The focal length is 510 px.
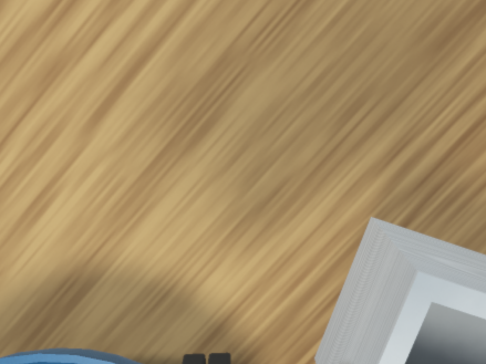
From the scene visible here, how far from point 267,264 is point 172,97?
0.08 meters

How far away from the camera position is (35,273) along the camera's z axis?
21.5cm

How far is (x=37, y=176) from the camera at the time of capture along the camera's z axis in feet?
0.68

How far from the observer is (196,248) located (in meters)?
0.21

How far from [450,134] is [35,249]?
0.17m

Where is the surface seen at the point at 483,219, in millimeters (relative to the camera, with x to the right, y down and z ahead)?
(99, 16, 208)

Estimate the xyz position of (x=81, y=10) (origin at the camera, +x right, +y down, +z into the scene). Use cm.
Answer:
(-6.1, -6.5, 19.2)

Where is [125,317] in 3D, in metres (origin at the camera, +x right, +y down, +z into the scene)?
(-0.050, 0.057, 0.218)

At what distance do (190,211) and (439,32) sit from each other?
120mm

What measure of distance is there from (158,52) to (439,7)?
10.8cm

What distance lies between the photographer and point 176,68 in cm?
19.6

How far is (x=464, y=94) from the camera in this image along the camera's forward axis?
0.20 meters

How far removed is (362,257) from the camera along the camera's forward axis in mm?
203

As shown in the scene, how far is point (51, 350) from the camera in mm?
181

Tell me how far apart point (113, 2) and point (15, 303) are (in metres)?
0.13

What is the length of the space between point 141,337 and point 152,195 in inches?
2.48

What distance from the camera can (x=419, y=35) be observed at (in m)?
0.19

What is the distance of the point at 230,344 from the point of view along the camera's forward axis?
221 mm
